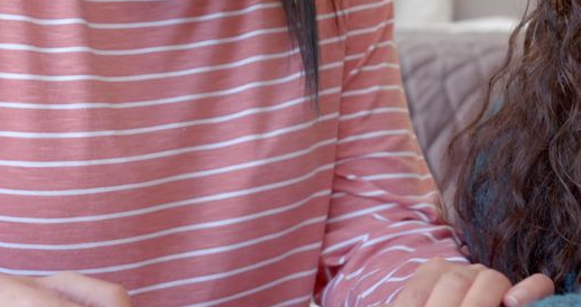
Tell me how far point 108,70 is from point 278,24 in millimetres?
179

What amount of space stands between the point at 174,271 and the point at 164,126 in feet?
0.46

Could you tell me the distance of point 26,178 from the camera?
1.15 meters

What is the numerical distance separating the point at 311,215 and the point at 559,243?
0.27 metres

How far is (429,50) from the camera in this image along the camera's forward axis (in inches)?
110

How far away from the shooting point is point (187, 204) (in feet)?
4.02

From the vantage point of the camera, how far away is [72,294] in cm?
88

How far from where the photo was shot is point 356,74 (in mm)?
1319

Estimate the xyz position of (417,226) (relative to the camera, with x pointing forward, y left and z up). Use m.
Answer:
(1.27, -0.13, -0.07)

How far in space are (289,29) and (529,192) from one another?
11.1 inches

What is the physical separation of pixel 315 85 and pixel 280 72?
0.14ft

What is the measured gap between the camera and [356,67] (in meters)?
1.32

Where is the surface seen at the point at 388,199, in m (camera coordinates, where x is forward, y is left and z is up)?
(1.31, -0.10, -0.05)

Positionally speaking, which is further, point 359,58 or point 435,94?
point 435,94

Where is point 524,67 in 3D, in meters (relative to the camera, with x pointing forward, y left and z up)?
(1.25, -0.23, 0.09)

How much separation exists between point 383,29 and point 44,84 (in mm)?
378

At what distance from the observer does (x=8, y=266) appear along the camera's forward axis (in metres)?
1.16

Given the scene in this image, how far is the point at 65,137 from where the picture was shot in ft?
3.80

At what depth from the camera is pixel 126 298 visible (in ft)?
2.88

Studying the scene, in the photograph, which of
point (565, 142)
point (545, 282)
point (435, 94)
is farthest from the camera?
point (435, 94)

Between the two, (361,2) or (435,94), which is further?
(435,94)

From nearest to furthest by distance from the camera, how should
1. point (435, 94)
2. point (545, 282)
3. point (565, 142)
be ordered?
point (545, 282), point (565, 142), point (435, 94)

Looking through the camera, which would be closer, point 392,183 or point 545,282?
point 545,282
